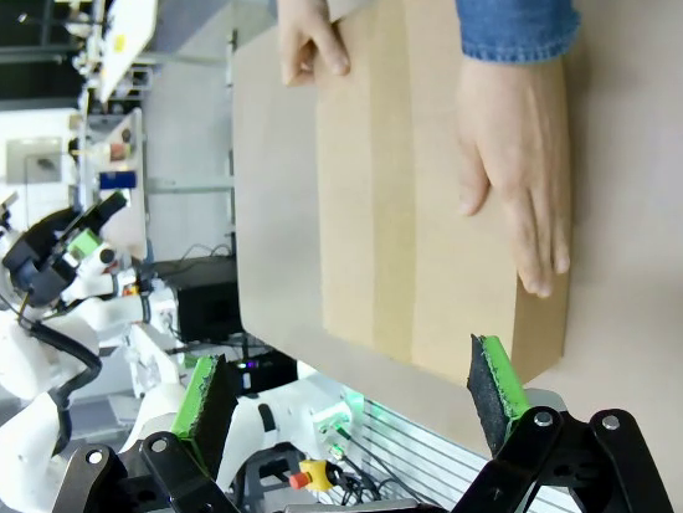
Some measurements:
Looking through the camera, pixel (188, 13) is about 3.27 metres away.
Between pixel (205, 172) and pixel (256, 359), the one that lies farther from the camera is pixel (205, 172).
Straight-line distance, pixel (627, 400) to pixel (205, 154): 3.01 metres.
